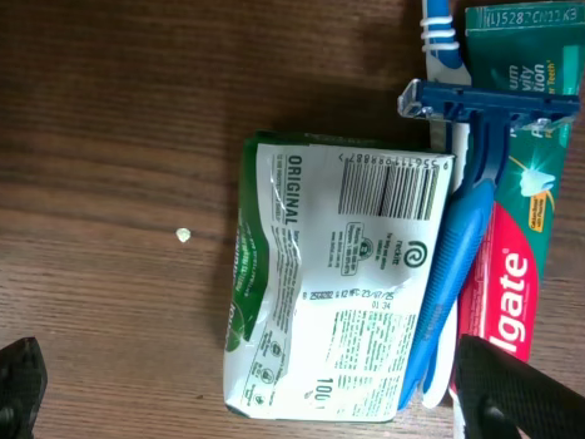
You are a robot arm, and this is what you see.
Prompt: Along the gripper's own up/down axis, how far is the toothpaste tube at (528,38) from the gripper's pointing line (cm)? A rough figure will do. Write numbers in words.
Response: up seven centimetres

Prompt: Lateral shift needed to align the end effector with the blue razor at (500,112) (cm)? A rough figure will do. Write numbers in words.
Response: right seven centimetres

Prompt: Along the gripper frame's vertical axis, how far is the blue razor at (500,112) from where the gripper points (cm)? A rough figure will do. Write numbers in words.
Response: up five centimetres

Prompt: Looking down from my wrist, is the toothpaste tube at (528,38) off to my left? True or false?
Response: false

